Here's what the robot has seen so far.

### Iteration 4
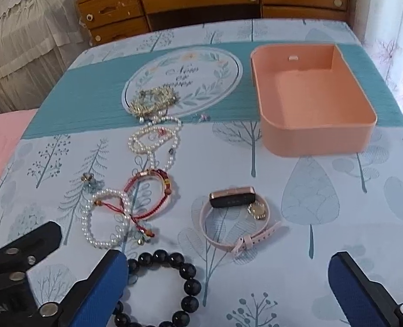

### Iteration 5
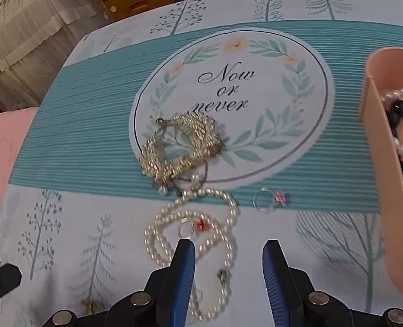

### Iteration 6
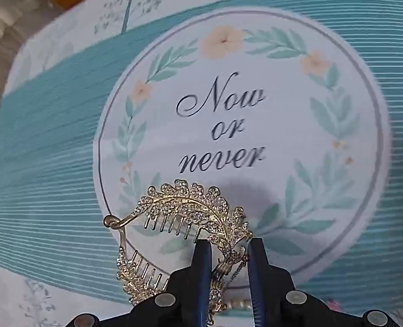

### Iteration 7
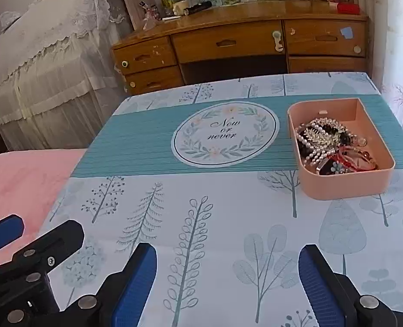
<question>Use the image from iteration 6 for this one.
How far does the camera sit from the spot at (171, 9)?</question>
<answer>approx. 21.2 centimeters</answer>
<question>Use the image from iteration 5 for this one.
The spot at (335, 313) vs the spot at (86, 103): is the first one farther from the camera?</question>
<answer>no</answer>
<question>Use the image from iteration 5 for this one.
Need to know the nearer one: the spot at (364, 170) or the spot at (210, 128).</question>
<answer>the spot at (364, 170)</answer>
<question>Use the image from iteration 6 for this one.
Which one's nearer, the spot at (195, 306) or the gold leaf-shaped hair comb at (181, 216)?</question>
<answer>the spot at (195, 306)</answer>
